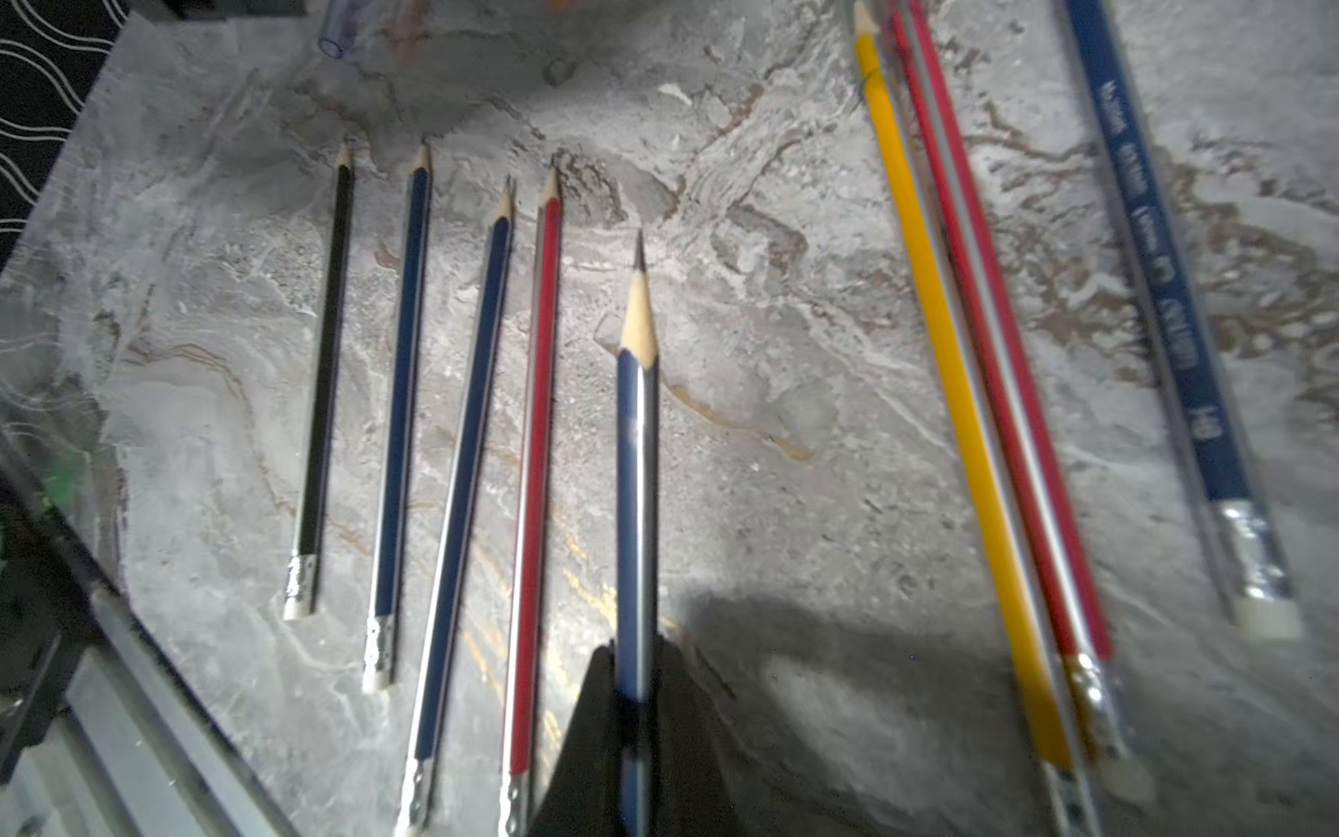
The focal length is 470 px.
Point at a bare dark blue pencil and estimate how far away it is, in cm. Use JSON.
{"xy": [379, 649], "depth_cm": 13.9}
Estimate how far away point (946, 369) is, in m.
0.098
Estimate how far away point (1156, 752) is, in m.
0.079
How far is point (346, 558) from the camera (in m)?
0.158
